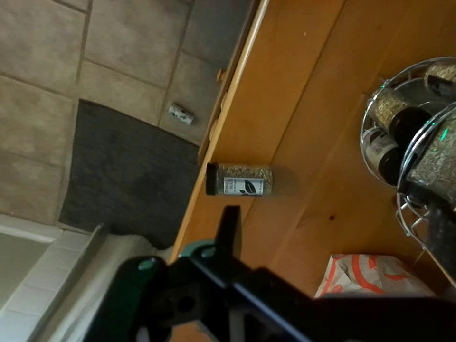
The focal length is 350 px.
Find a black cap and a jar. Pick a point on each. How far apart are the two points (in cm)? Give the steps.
Black cap: pixel (212, 166), depth ≈ 46.5 cm
Jar: pixel (231, 179), depth ≈ 45.6 cm
Gap in the image plane ≈ 3.1 cm
Depth gap = 46.5 − 45.6 = 0.9 cm
Distance = √(gap in the image plane² + depth gap²) = √(3.1² + 0.9²) = 3.2 cm
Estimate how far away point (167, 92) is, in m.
1.34
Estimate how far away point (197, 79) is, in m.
1.31
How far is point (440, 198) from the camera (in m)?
0.29
